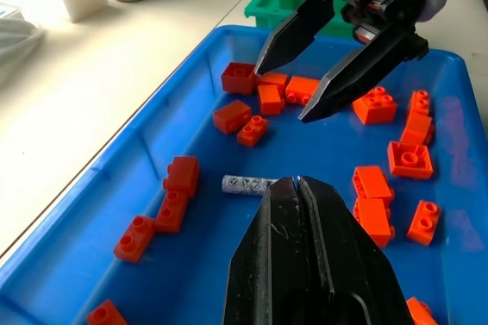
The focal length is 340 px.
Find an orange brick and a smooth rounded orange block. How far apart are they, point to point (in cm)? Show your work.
Orange brick: pixel (374, 108), depth ≈ 29.4 cm
Smooth rounded orange block: pixel (421, 233), depth ≈ 21.1 cm
Difference in the image plane ≈ 9.2 cm
Depth difference = 29.4 − 21.1 = 8.3 cm
Straight-line distance = √(difference in the image plane² + depth difference²) = √(9.2² + 8.3²) = 12.4 cm
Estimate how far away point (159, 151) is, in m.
0.247
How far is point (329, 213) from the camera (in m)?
0.072
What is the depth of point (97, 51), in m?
0.416
